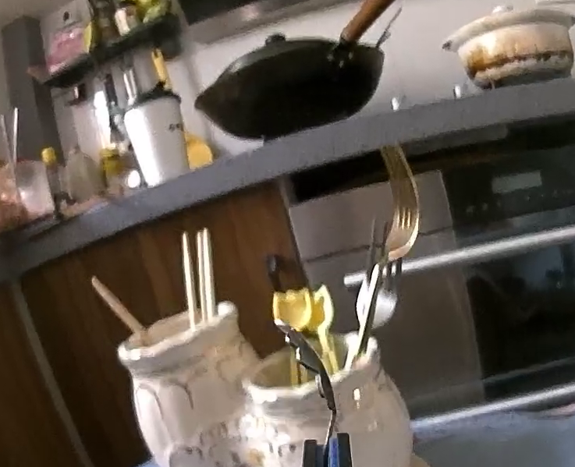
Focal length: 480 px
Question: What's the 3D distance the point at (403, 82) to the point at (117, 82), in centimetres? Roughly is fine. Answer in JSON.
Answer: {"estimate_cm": 74}

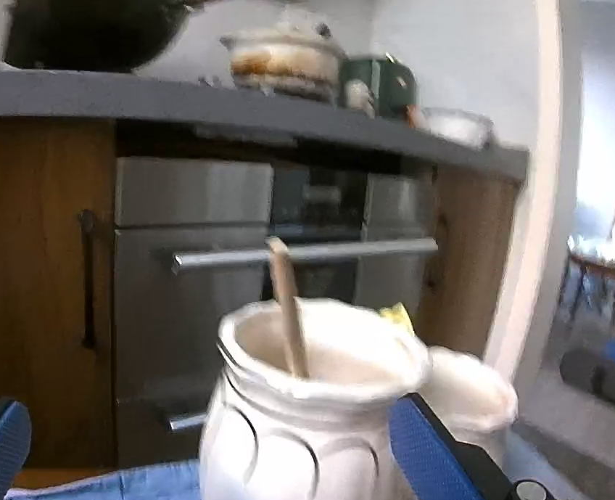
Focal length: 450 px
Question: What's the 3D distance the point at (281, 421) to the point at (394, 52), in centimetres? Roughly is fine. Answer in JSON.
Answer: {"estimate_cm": 145}

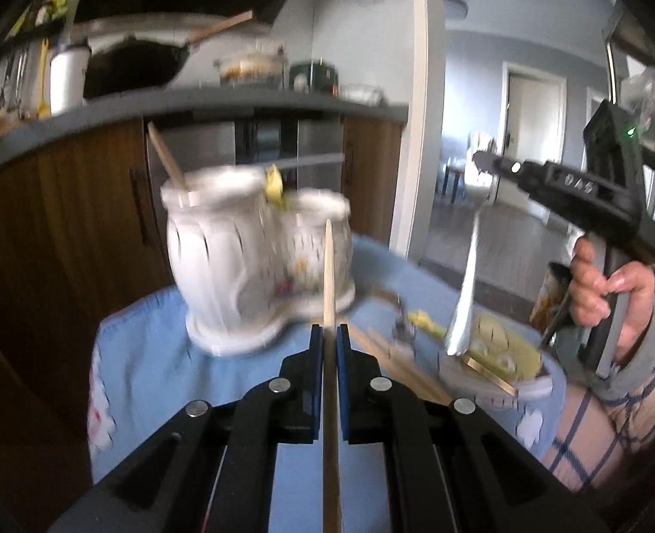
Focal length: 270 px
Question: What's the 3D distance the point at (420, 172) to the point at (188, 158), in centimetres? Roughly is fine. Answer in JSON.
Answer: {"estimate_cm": 97}

